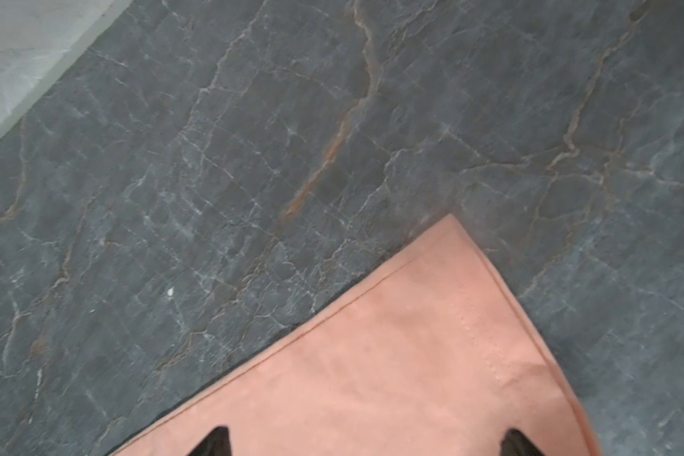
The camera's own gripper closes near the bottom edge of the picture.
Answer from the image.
<question>Forward gap along the tool axis between gripper tips and the peach cloth at (373, 409)?
a) 2 centimeters
b) 5 centimeters</question>
<answer>b</answer>
